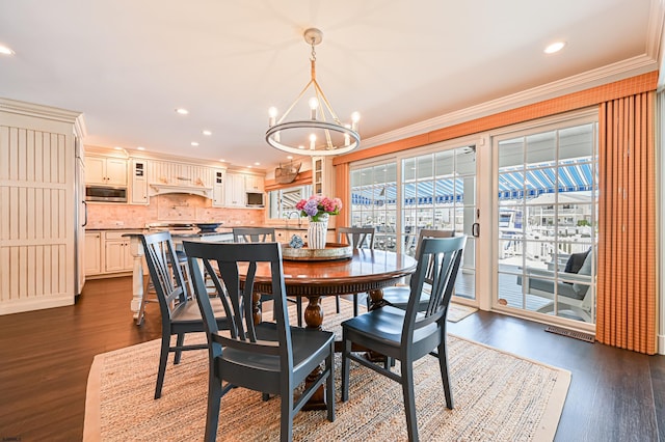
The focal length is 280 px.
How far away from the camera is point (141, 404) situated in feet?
5.11

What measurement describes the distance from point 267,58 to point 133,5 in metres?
0.88

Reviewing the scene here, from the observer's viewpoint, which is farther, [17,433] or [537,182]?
[537,182]

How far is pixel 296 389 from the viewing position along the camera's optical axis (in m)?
1.67

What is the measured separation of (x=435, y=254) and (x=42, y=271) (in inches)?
173

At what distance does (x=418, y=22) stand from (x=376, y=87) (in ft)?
3.01

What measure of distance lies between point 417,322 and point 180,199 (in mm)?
6150

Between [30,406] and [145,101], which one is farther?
[145,101]

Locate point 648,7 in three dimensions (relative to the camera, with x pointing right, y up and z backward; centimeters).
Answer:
(188, 127, -166)

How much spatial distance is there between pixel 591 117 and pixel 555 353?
6.78ft

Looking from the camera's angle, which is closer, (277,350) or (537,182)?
(277,350)

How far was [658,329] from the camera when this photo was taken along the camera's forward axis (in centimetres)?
214

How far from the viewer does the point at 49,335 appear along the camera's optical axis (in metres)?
2.48

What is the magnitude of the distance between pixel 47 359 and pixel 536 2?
4.03m

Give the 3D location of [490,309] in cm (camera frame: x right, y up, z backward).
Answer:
(177, -99, -313)

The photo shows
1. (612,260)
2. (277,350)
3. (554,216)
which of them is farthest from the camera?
(554,216)

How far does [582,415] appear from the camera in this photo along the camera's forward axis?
148cm

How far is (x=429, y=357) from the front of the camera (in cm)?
208

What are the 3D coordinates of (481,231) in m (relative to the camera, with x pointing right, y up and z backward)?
(1.69, -0.12, -3.18)

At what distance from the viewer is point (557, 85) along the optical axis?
101 inches

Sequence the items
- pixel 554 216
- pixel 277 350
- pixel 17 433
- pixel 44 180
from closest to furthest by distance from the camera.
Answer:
1. pixel 277 350
2. pixel 17 433
3. pixel 554 216
4. pixel 44 180

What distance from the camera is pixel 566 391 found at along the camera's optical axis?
167 cm

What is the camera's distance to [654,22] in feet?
5.76
